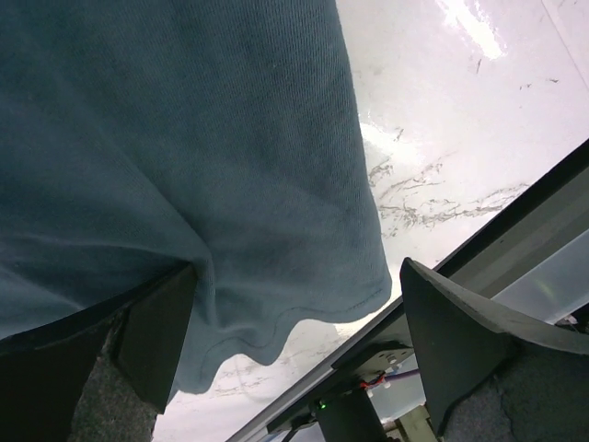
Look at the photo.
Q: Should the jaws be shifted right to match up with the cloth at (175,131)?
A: no
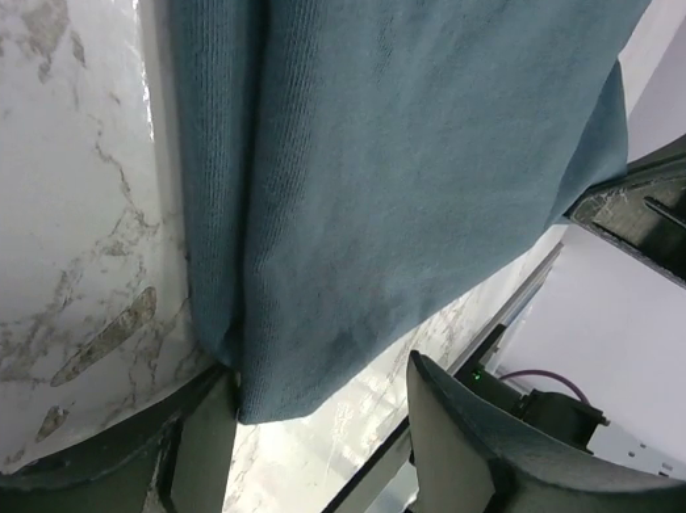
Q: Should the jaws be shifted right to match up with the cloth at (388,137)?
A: yes
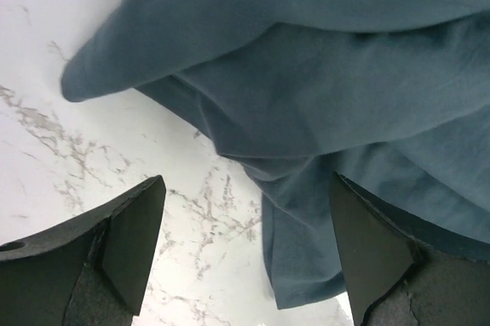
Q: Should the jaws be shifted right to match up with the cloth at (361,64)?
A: yes
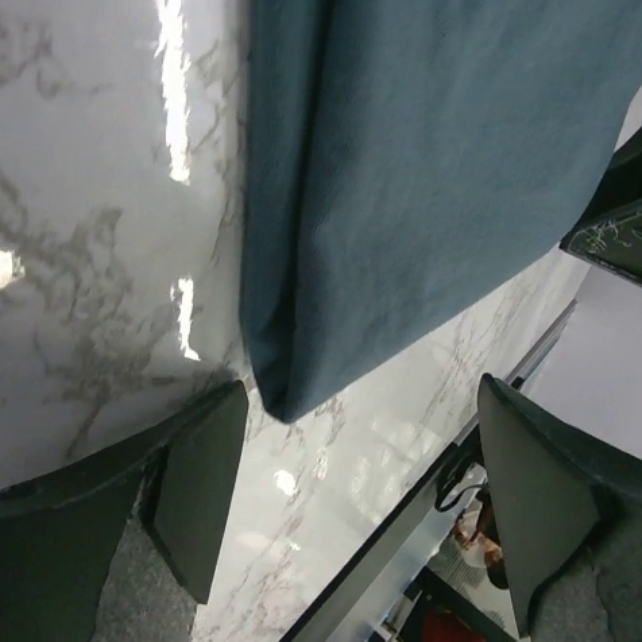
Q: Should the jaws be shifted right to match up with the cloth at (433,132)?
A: yes
